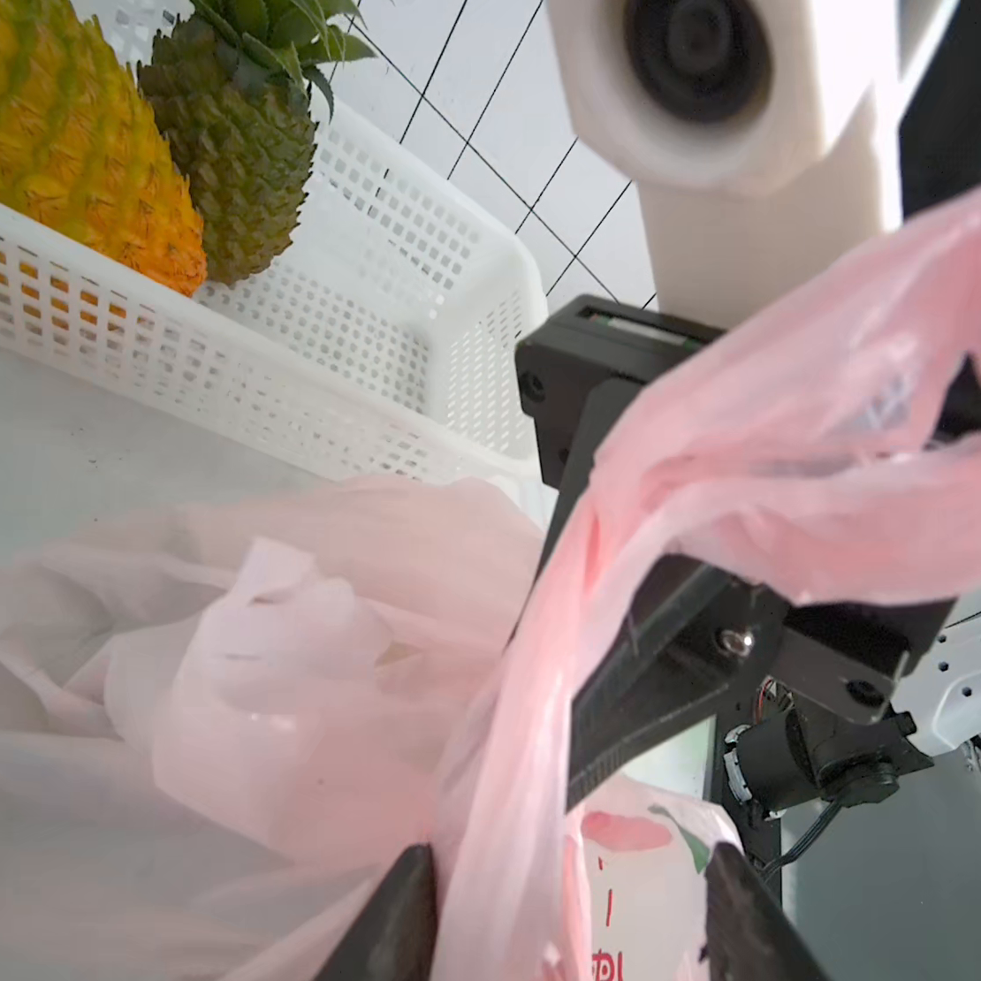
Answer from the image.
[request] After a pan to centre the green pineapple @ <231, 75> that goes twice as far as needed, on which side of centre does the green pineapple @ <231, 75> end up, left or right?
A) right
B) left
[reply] A)
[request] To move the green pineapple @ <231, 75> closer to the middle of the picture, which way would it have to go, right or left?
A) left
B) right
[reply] B)
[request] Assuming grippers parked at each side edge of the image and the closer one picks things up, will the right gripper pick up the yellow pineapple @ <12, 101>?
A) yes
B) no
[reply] B)
